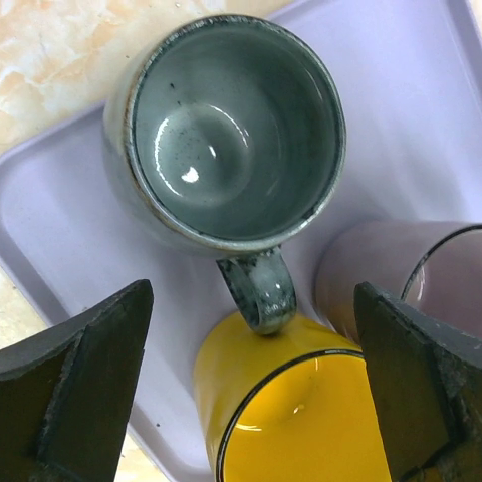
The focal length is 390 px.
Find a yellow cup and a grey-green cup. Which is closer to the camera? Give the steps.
Yellow cup: at (284, 402), depth ≈ 23.4 cm
Grey-green cup: at (224, 130), depth ≈ 20.6 cm
Depths: 20.6 < 23.4
Answer: grey-green cup
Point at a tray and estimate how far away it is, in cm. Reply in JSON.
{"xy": [434, 155], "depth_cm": 26.0}
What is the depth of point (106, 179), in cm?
20.2
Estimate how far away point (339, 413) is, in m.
0.213
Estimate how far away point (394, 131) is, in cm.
24.9
